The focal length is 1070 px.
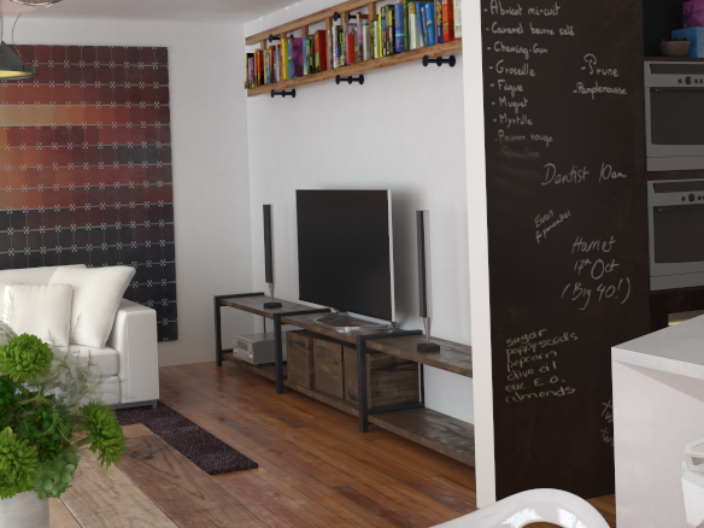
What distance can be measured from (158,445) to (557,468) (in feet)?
7.45

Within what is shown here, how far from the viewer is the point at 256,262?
7.98 meters

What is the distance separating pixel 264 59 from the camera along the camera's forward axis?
23.4ft

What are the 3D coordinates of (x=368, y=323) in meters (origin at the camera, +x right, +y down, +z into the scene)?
(0.09, 0.34, 6.26)

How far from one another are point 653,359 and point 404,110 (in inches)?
126

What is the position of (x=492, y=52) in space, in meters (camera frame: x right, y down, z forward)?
(0.55, -0.83, 4.16)

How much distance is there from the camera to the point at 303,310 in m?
6.78

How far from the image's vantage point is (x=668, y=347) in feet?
9.58

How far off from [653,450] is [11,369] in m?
1.88

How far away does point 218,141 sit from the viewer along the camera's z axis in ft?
25.8

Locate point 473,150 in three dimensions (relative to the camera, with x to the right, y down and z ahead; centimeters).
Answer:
(48, -45, 426)

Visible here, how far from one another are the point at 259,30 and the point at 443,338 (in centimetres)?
308

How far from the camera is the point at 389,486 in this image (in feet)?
15.6

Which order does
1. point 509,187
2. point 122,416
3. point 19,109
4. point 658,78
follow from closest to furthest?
point 509,187 < point 658,78 < point 122,416 < point 19,109

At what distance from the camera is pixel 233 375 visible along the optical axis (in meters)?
7.38

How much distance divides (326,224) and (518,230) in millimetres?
2253

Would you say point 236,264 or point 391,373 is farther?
point 236,264

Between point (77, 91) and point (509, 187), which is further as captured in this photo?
point (77, 91)

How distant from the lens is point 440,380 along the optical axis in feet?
18.6

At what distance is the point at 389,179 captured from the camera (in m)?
6.02

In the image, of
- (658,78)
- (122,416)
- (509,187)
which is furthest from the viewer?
(122,416)

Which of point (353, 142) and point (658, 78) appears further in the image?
point (353, 142)

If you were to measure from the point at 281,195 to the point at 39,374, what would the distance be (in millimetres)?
5874
